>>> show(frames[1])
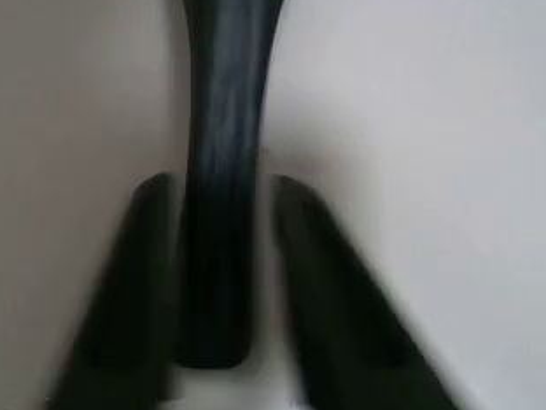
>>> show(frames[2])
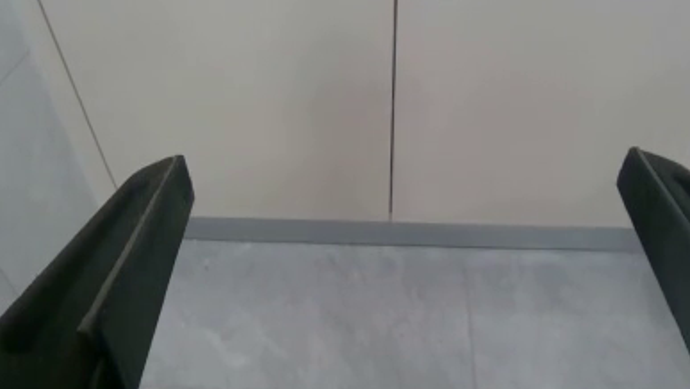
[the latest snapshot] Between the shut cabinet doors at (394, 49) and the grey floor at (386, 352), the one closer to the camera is the shut cabinet doors.
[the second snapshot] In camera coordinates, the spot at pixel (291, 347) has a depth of 89.8 cm.
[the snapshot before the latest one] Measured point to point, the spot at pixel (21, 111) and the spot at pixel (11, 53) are 1.6 cm apart.
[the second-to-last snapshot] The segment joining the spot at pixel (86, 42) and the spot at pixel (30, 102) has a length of 2.2 cm.
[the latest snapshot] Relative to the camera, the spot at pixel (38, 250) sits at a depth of 74.7 cm.
